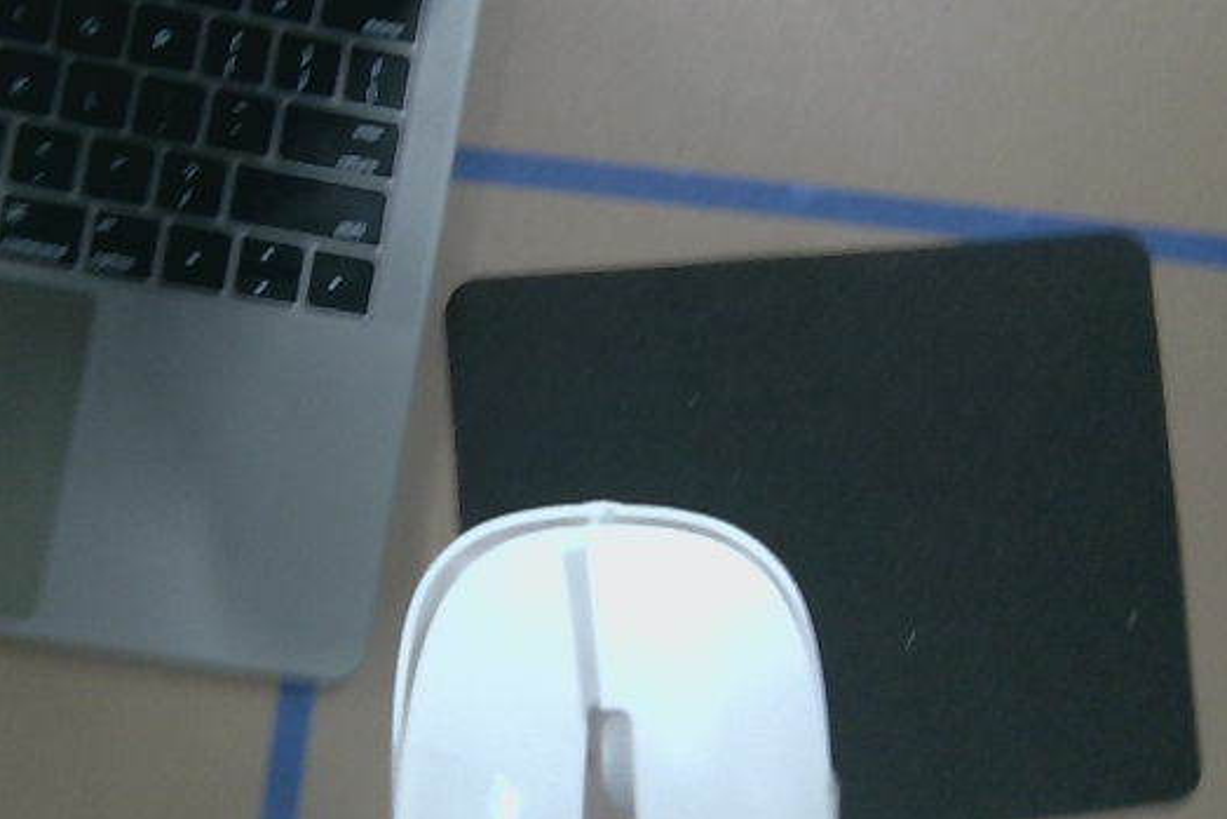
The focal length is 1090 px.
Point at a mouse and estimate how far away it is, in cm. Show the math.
Position in the image: (613, 770)
Edge pixels: (392, 718), (826, 718)
Size in pixels = 826 - 392 = 434 px
True size ≈ 6.5 cm
Distance from the camera = focal length · true size / size in pixels = 1090 · 6.5 / 434 = 16.3 cm
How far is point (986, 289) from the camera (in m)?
0.314
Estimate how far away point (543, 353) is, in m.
0.302
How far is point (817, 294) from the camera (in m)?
0.309
